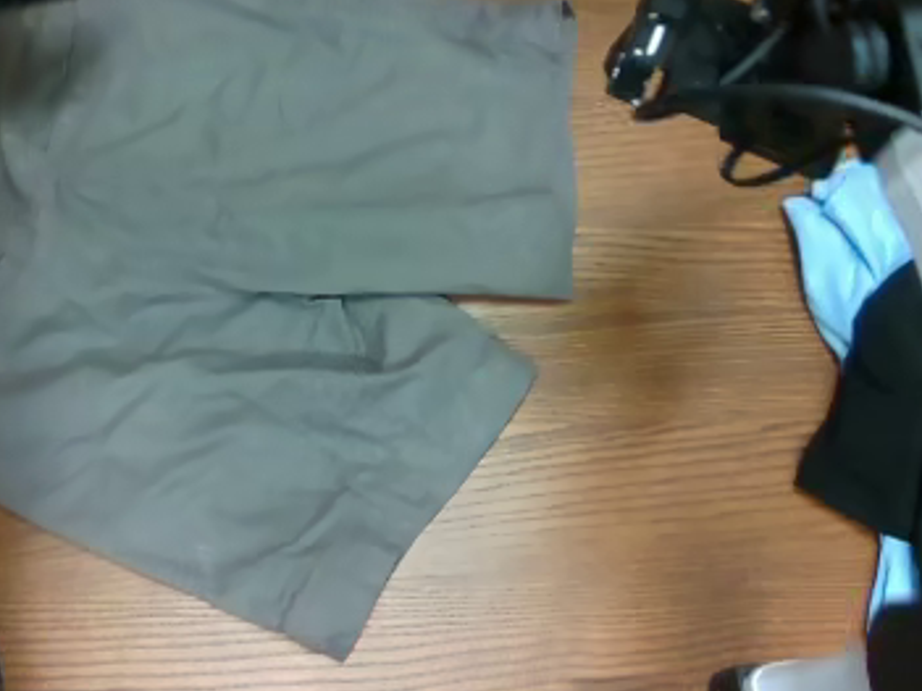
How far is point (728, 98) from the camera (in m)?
0.626
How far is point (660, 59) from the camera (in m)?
0.650
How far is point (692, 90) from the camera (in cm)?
63.3
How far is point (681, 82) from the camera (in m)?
0.631
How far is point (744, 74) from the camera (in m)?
0.608
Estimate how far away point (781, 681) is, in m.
0.646
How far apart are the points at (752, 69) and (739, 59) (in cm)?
1.7
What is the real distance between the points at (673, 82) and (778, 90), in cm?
6.3
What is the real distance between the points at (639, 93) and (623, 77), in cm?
1.3
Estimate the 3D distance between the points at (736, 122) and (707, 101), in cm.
1.9
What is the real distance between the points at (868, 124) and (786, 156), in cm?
15.6
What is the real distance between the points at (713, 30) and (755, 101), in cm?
5.1
